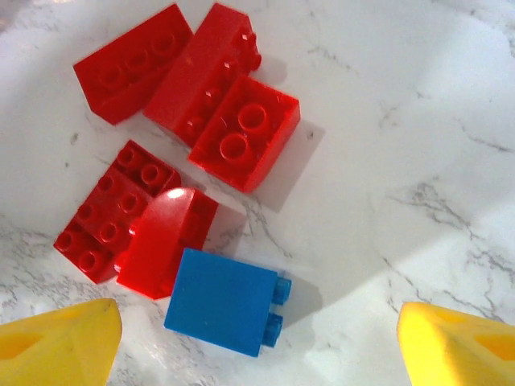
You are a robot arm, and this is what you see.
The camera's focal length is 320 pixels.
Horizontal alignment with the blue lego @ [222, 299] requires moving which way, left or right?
left
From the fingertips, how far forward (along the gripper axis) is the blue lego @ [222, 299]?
0.9 in
